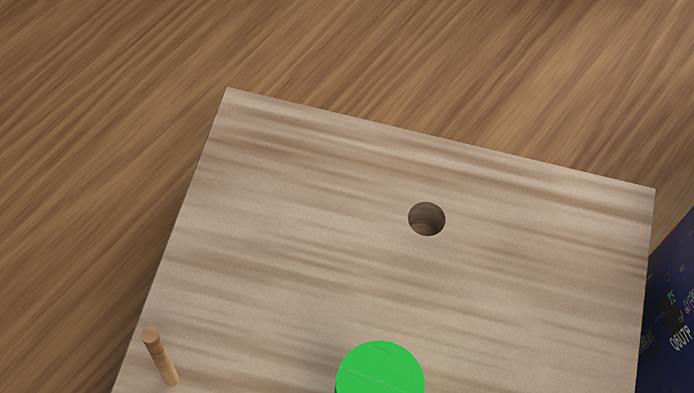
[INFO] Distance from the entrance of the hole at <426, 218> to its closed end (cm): 1.7 cm
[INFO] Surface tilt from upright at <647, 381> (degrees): 0°
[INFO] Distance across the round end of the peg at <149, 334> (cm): 0.4 cm
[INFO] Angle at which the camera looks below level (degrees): 63°
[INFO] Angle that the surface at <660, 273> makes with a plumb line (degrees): 0°
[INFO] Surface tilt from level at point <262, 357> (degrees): 0°
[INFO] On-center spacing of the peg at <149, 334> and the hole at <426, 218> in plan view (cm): 9.6 cm
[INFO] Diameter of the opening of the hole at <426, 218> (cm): 1.3 cm
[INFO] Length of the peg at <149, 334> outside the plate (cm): 4.3 cm
